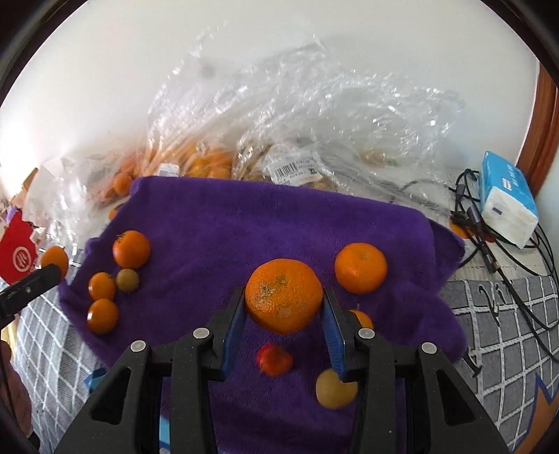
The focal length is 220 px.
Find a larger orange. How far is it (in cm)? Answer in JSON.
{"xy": [282, 290], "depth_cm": 10.2}
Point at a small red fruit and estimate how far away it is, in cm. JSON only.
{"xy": [274, 361], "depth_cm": 11.8}
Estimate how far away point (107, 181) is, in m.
0.248
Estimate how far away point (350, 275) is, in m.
0.146
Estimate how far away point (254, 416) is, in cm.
10.7
